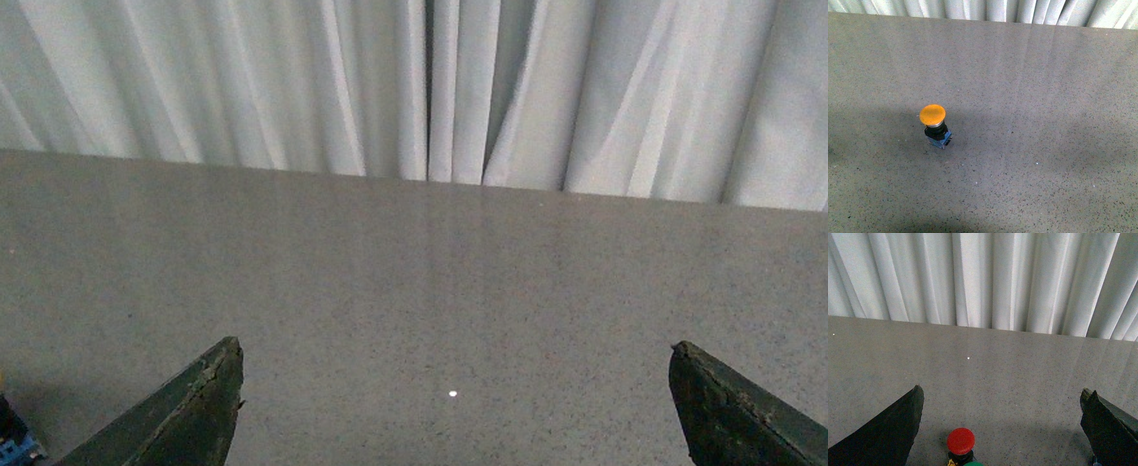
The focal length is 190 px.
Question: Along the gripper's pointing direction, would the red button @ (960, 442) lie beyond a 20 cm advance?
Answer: no

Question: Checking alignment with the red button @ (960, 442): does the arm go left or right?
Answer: Easy: left.

